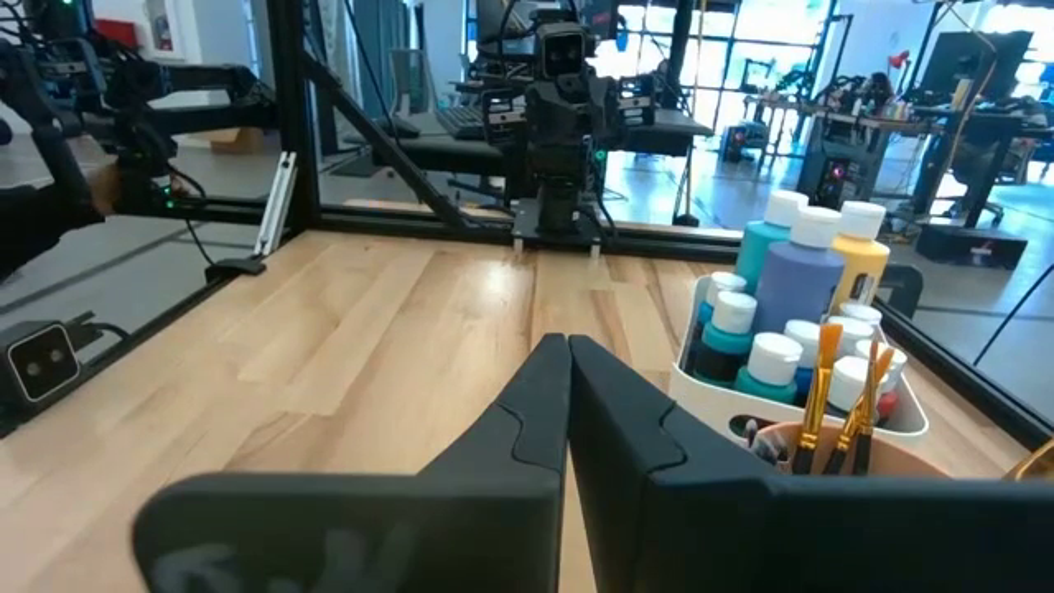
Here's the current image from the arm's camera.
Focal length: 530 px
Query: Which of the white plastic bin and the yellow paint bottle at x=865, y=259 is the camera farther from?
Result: yellow paint bottle
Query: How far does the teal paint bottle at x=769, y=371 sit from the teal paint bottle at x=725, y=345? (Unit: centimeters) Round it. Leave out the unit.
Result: 6
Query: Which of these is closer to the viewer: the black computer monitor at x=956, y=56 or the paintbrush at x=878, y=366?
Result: paintbrush
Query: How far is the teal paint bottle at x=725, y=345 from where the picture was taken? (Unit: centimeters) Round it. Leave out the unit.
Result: 37
